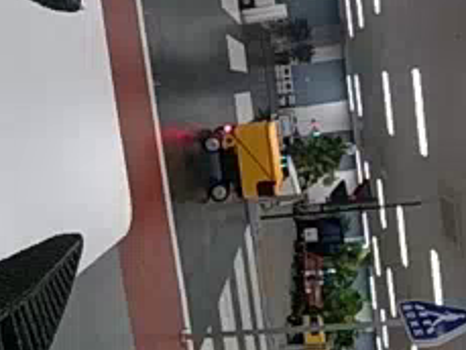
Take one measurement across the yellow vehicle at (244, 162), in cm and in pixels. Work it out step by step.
Actual size ≈ 75.2 cm
Edges: (240, 124), (248, 199)
Size in pixels = √((248 - 240)² + (199 - 124)²) = 75 px
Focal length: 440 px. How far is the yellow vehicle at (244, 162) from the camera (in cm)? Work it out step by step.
Depth = focal length × actual size / size in pixels = 440 × 75.2 / 75 = 441.2 cm
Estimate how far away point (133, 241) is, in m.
2.75
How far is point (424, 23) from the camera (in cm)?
584.4
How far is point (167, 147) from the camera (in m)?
3.55
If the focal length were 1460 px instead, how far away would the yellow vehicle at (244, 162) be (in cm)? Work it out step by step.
Depth = focal length × actual size / size in pixels = 1460 × 75.2 / 75 = 1463.9 cm
